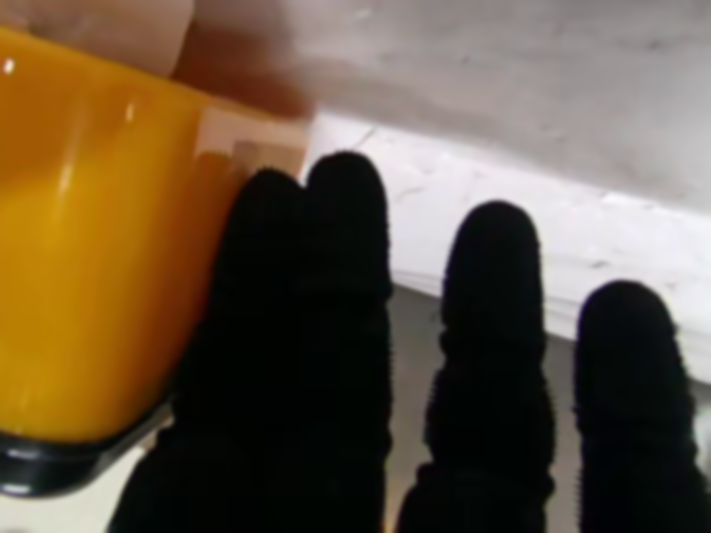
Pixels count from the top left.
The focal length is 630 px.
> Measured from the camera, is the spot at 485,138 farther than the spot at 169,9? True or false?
True.
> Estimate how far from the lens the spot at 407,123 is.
16.8 cm.
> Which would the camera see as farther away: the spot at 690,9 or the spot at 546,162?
The spot at 546,162.
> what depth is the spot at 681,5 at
9.3 cm.
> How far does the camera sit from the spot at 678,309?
25.3 cm.
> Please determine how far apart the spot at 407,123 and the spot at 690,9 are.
8.2 cm.
